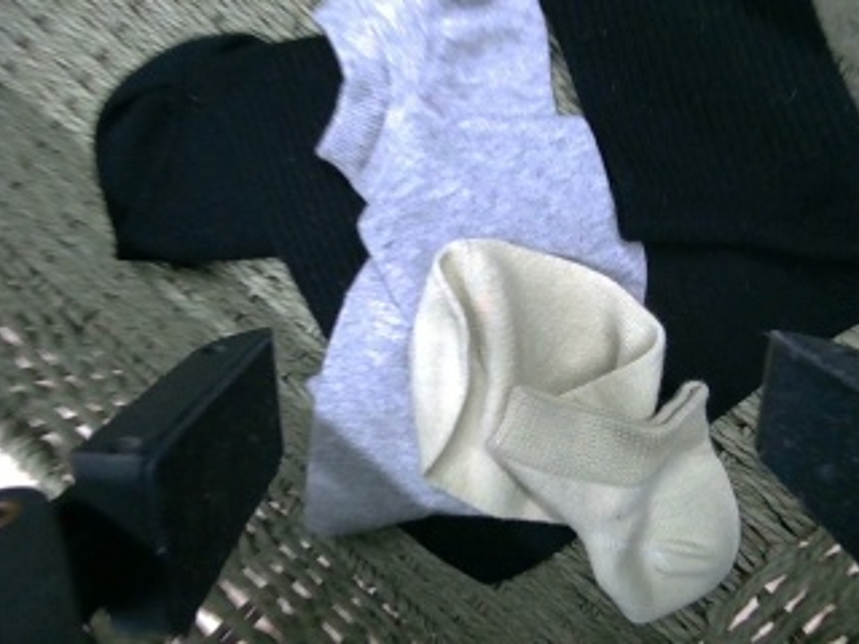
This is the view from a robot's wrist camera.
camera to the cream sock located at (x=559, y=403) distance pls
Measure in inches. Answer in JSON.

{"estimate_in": 6.1}

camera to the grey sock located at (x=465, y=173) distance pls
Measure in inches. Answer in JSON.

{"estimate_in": 6.7}

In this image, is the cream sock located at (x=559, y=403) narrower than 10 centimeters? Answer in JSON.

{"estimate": true}

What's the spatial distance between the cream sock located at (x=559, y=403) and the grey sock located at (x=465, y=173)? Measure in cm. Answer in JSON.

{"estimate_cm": 7.1}

